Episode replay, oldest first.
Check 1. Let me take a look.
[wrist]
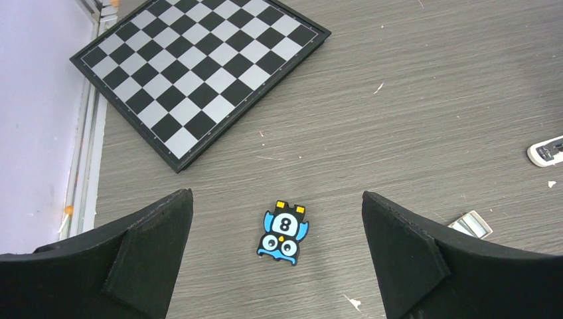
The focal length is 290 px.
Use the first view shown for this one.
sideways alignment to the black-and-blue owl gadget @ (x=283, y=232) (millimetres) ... right 5
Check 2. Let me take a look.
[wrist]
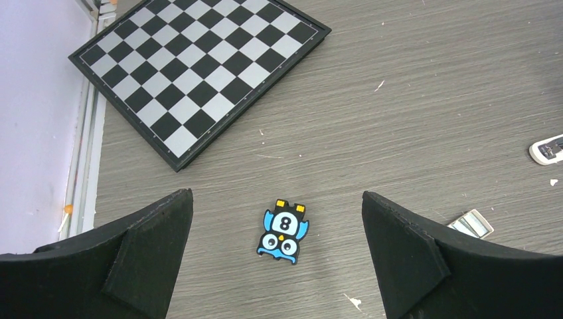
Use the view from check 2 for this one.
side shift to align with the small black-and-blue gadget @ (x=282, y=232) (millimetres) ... right 4
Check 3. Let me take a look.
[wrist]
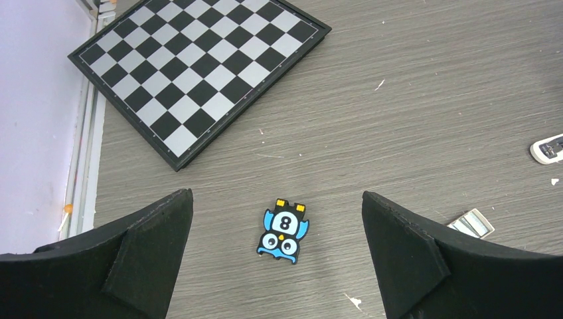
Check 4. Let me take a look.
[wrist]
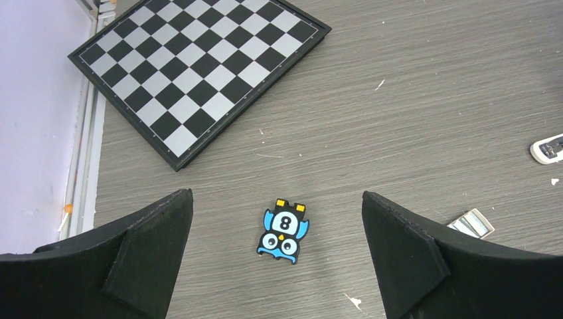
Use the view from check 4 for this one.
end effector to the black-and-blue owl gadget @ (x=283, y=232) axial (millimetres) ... 69
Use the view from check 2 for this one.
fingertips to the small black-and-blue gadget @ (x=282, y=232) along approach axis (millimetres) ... 68
